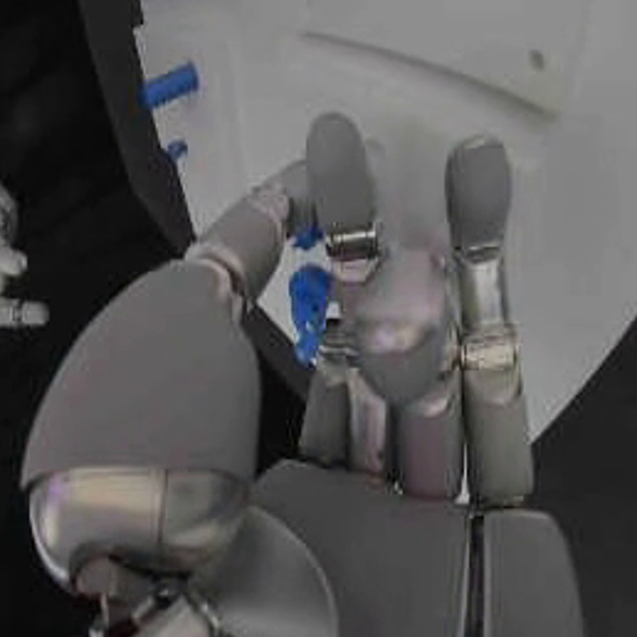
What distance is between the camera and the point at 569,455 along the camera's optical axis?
0.425ft

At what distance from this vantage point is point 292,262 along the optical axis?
23.6 cm

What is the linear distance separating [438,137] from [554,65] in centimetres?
4.3

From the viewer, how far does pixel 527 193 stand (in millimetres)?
91

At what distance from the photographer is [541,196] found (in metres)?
0.09

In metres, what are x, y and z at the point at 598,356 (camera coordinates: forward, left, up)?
(0.097, -0.097, -0.013)

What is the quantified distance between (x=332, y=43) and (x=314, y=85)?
1.9 centimetres

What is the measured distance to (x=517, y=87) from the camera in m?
0.07

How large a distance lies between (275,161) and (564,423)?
17.4 cm

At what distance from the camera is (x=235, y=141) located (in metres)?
0.19

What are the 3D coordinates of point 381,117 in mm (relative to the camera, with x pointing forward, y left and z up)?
(115, -24, 58)

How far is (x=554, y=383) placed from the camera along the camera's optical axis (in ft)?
0.39

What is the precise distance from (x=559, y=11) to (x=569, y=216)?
1.84 inches

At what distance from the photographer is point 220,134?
7.92 inches

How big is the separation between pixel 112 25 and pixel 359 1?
33.5cm

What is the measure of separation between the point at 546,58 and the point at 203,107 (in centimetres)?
19.9

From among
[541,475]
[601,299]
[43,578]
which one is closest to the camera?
[601,299]

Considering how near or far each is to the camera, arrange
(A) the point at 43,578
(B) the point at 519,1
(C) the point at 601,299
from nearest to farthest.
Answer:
(B) the point at 519,1, (C) the point at 601,299, (A) the point at 43,578

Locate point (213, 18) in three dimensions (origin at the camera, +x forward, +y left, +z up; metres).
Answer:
(0.150, 0.055, 0.129)

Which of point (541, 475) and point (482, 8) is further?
point (541, 475)

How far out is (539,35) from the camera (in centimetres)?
6.3

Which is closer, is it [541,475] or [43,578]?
[541,475]

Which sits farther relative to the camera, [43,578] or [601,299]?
[43,578]
